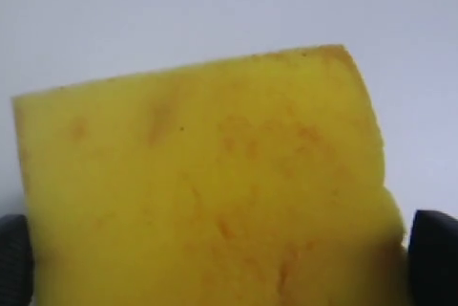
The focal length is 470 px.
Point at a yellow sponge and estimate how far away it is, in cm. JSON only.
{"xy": [211, 219], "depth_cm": 12.0}
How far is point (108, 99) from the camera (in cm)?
13.4
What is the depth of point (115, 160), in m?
0.126
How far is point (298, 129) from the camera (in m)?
0.133
